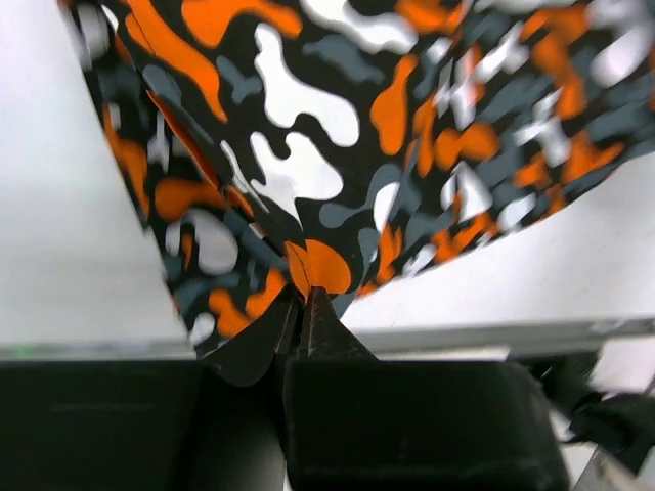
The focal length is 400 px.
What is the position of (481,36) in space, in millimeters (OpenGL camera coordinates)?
(117, 155, -288)

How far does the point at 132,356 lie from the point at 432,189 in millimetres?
274

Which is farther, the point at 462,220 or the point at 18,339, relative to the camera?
the point at 462,220

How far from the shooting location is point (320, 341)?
9.1 centimetres

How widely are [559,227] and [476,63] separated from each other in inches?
9.62

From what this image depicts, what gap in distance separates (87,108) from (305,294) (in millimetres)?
197

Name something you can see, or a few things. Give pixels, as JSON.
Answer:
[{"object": "fabric", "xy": [307, 174]}]

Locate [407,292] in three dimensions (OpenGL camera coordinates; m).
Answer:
(0.087, -0.042, -0.399)

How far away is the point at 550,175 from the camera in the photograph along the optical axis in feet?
1.144

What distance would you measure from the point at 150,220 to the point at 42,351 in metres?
0.126

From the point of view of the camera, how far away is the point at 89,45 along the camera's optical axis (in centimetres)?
22.1

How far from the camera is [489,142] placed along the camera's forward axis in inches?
12.87

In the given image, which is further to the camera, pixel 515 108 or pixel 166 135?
pixel 515 108

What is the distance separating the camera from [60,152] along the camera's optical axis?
24.2 centimetres

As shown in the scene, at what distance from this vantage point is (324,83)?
0.220 meters

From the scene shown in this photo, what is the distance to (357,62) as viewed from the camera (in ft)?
0.746

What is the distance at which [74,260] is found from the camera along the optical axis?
26.9cm

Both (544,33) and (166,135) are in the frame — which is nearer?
(166,135)
